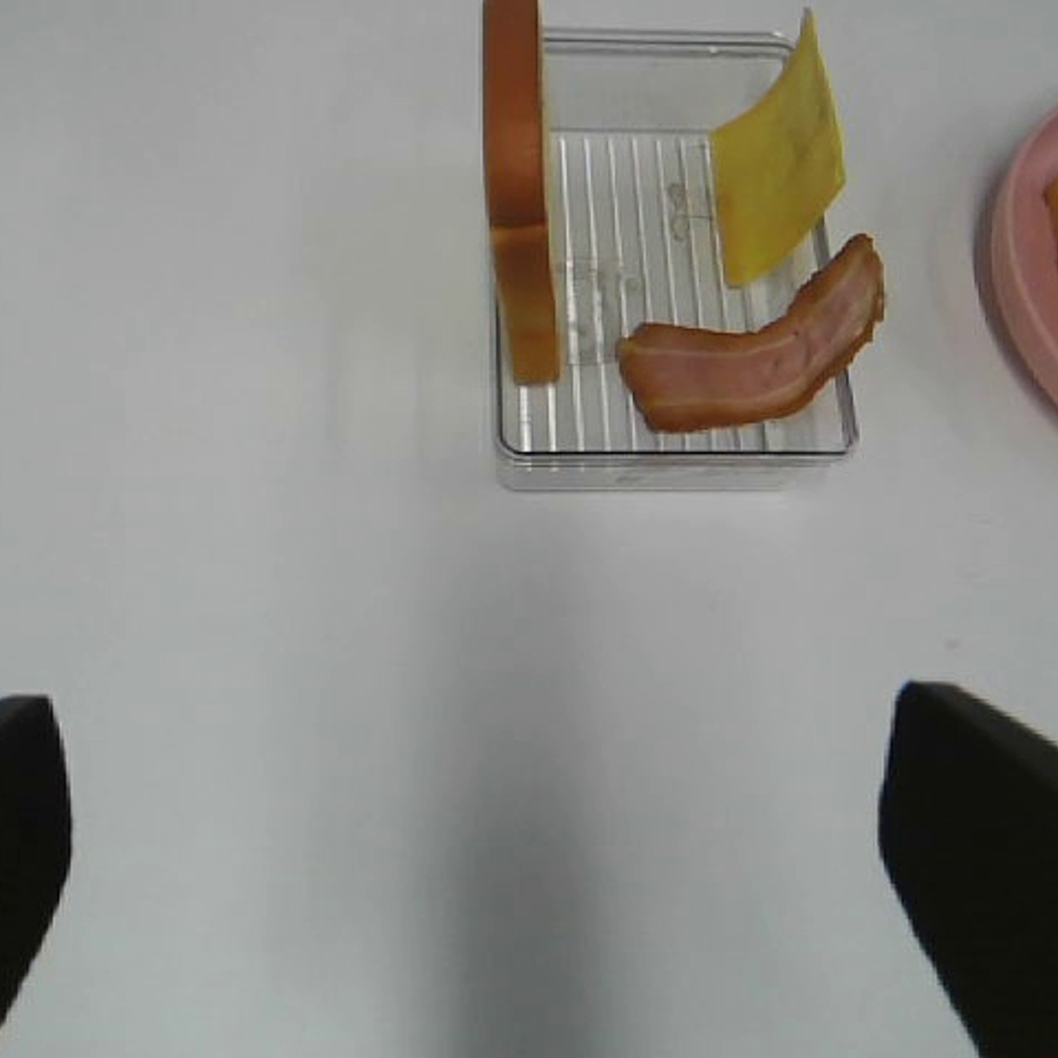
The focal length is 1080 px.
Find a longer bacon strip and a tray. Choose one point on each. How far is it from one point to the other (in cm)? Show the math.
Longer bacon strip: at (691, 375), depth ≈ 45.0 cm
Tray: at (638, 100), depth ≈ 48.4 cm
Offset in the image plane ≈ 12.6 cm
Depth offset = 48.4 − 45.0 = 3.4 cm
Distance = √(offset in the image plane² + depth offset²) = √(12.6² + 3.4²) = 13.1 cm
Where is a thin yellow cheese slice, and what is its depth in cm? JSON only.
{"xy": [779, 164], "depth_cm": 45.6}
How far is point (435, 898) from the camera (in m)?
0.376
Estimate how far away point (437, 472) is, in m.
0.434
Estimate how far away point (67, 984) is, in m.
0.358
